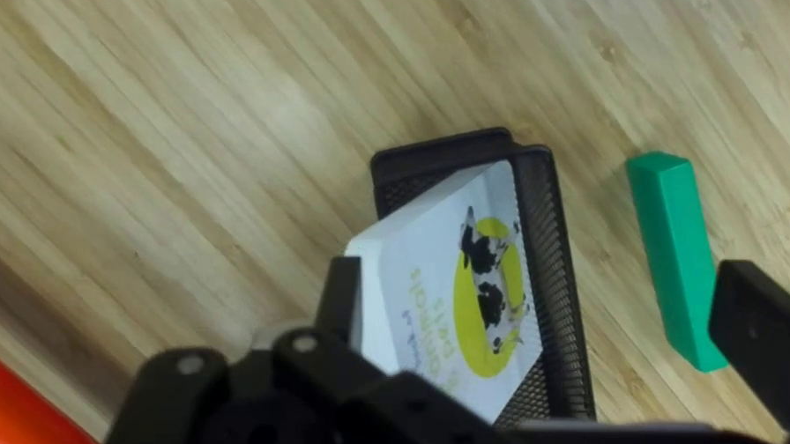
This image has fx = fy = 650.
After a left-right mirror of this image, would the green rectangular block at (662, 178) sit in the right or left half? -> left
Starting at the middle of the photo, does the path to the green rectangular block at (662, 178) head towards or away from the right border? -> towards
